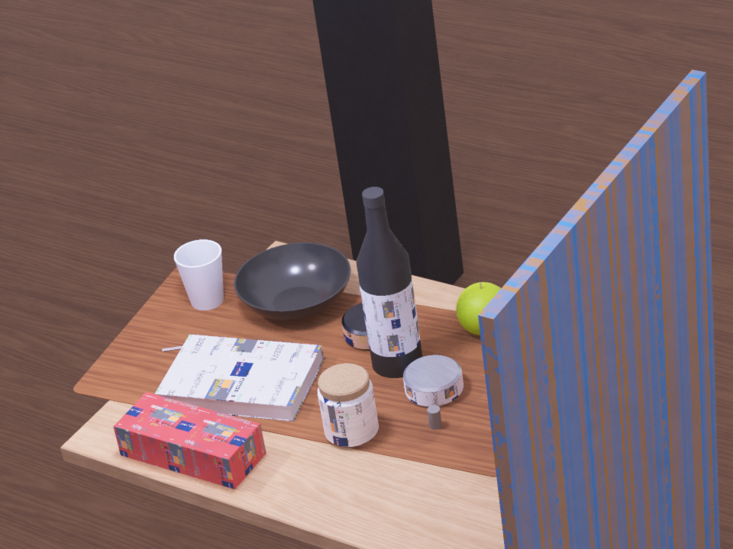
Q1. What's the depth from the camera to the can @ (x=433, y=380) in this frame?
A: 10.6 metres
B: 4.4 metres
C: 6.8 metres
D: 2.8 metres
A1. D

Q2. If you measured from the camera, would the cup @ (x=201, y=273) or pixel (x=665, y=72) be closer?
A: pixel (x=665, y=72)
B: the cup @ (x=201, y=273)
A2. B

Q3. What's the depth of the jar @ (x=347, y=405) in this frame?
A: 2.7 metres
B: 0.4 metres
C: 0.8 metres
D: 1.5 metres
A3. A

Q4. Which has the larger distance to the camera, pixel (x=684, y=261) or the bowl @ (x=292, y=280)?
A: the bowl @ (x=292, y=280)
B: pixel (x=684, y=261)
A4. A

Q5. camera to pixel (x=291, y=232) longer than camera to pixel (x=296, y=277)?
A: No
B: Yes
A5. B

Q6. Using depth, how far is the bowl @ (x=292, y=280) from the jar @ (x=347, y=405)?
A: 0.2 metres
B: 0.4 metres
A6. B

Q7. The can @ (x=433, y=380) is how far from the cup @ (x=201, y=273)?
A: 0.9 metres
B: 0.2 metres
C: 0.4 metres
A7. C

